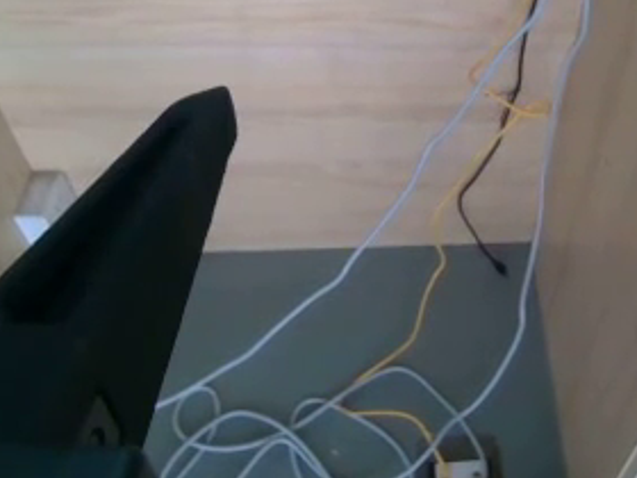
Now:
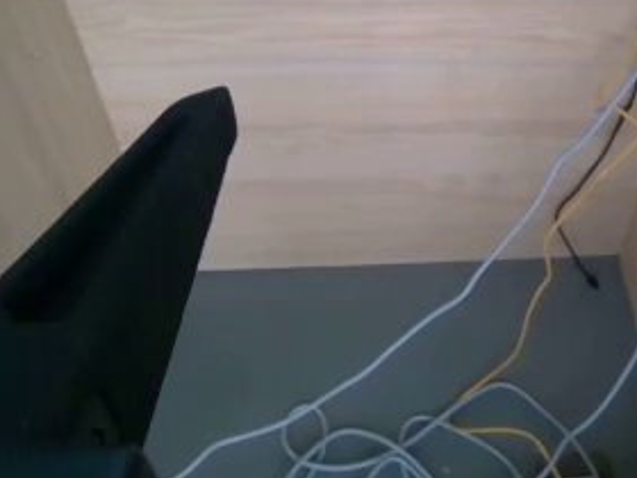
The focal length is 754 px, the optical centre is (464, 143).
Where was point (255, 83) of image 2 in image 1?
[137, 66]
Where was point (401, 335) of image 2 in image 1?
[302, 319]
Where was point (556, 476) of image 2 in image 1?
[438, 459]
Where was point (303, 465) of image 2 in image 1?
[190, 446]
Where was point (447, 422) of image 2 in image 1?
[338, 404]
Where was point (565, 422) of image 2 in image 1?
[456, 406]
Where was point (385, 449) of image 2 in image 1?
[273, 431]
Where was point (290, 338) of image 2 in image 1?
[191, 319]
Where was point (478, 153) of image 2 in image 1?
[371, 137]
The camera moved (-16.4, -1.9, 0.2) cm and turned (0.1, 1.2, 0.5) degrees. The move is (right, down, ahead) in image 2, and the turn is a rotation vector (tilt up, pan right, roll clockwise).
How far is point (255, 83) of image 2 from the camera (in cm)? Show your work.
Match in image 1: (137, 66)
Lens distortion: small
Without the rotation = (137, 66) rotated by (-0.1, -1.2, -0.5) degrees = (117, 70)
Shift in x = 117 - 255 = -138 px
Pixels from centre = 117 - 464 = -347 px
Depth = (focal length * move right - pixels from centre * move ahead) / shift = (754 * (-16.4) - (-347) * 0.2) / (-138) = (-12365.6 - (-69.4)) / (-138) = -12296.2 / (-138) = 89.1 cm
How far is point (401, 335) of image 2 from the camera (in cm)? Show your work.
Match in image 1: (302, 319)
Lens distortion: small
Without the rotation = (302, 319) rotated by (-0.1, -1.2, -0.5) degrees = (287, 323)
Shift in x = 287 - 401 = -114 px
Pixels from centre = 287 - 464 = -177 px
Depth = (focal length * move right - pixels from centre * move ahead) / shift = (754 * (-16.4) - (-177) * 0.2) / (-114) = (-12365.6 - (-35.4)) / (-114) = -12330.2 / (-114) = 108.2 cm
